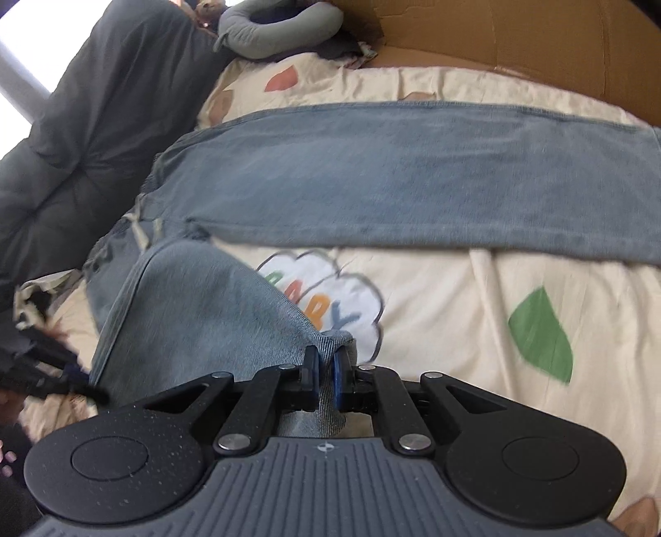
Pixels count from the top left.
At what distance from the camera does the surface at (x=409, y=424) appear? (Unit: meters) 0.060 m
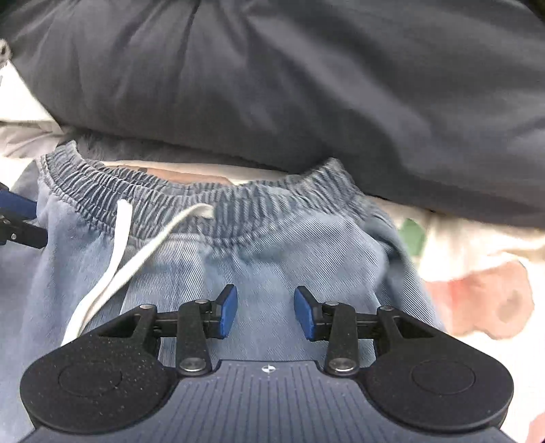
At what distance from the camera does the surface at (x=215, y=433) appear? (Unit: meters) 0.033 m
